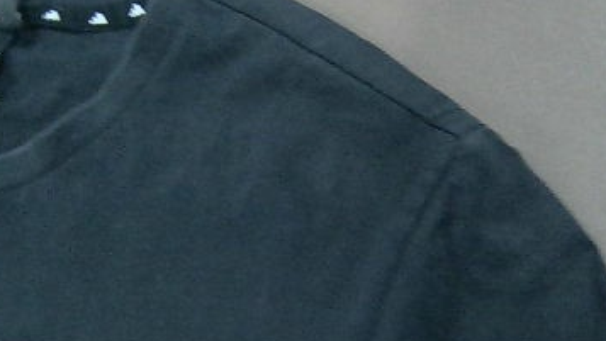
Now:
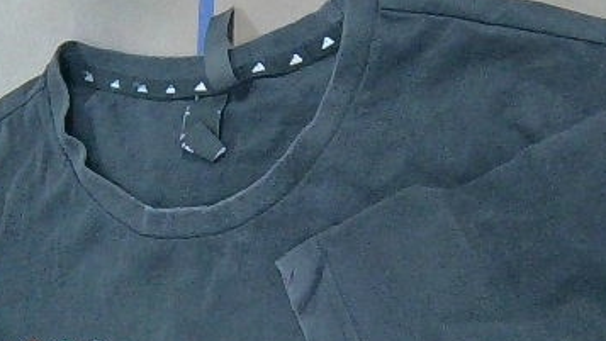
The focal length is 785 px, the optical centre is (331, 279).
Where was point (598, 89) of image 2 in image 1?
[403, 168]
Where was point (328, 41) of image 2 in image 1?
[137, 9]
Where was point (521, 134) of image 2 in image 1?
[309, 194]
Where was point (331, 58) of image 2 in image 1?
[132, 32]
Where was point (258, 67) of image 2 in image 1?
[52, 14]
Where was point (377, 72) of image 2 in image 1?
[178, 65]
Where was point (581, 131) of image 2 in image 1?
[369, 213]
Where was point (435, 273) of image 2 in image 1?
[165, 328]
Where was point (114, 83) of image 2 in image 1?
out of view
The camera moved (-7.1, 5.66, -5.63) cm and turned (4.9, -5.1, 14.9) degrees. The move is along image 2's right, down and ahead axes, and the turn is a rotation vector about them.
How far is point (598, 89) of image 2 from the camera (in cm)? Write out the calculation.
In image 1: (403, 168)
Lens distortion: small
Without the rotation = (403, 168) rotated by (-4.9, 5.1, -14.9) degrees = (450, 211)
Parallax in x = 450 - 598 = -148 px
Pixels from centre = 450 - 331 = 119 px
Depth = (focal length * move right - pixels from centre * move ahead) / parallax = (785 * (-7.1) - 119 * (-5.63)) / (-148) = (-5573.5 - (-669.97)) / (-148) = -4903.53 / (-148) = 33.1 cm
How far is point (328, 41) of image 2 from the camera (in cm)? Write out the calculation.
In image 1: (137, 9)
Lens distortion: small
Without the rotation = (137, 9) rotated by (-4.9, 5.1, -14.9) degrees = (161, 133)
Parallax in x = 161 - 328 = -167 px
Pixels from centre = 161 - 331 = -170 px
Depth = (focal length * move right - pixels from centre * move ahead) / parallax = (785 * (-7.1) - (-170) * (-5.63)) / (-167) = (-5573.5 - 957.1) / (-167) = -6530.6 / (-167) = 39.1 cm
